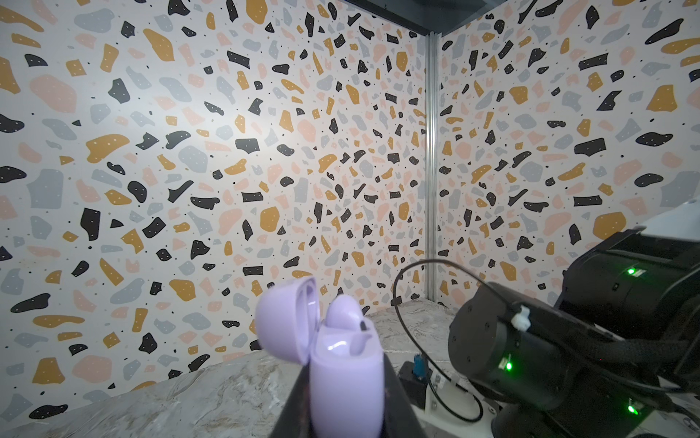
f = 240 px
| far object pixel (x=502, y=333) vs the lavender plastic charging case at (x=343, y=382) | Pixel (x=502, y=333). |
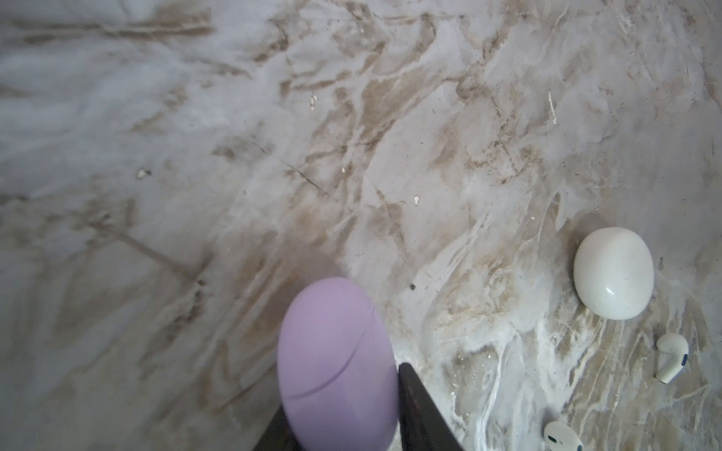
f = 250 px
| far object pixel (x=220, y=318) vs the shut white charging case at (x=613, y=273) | The shut white charging case at (x=613, y=273). |
